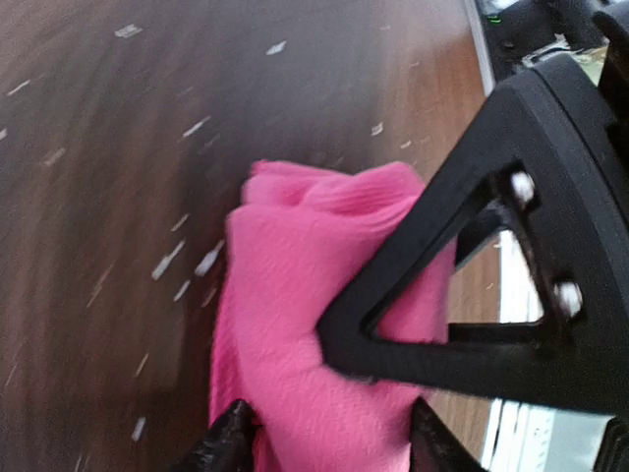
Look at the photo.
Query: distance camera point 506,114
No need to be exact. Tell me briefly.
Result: I'd say 2 inches.
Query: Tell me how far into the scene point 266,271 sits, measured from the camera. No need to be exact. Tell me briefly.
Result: Depth: 3 inches.
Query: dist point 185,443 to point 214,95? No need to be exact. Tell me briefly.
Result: I'd say 5 inches.
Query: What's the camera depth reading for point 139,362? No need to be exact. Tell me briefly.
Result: It's about 4 inches away.
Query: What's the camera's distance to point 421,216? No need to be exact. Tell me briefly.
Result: 3 inches.
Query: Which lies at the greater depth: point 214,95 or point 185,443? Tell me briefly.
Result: My answer is point 214,95.
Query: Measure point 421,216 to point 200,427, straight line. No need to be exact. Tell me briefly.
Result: About 4 inches.
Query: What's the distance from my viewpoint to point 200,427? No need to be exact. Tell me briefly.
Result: Looks like 4 inches.
